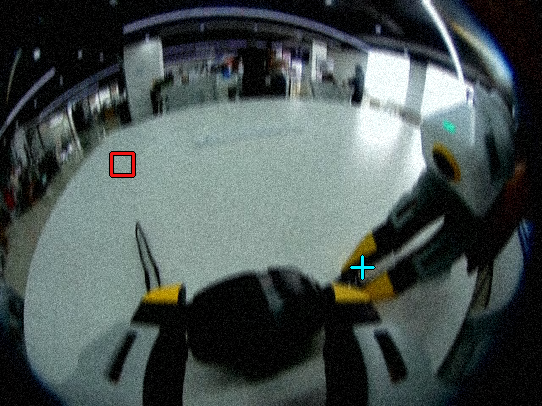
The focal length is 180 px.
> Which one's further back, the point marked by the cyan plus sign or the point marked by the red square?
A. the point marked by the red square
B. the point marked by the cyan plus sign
A. the point marked by the red square
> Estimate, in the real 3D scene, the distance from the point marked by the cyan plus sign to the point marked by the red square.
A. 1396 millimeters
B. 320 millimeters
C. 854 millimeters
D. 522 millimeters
D. 522 millimeters
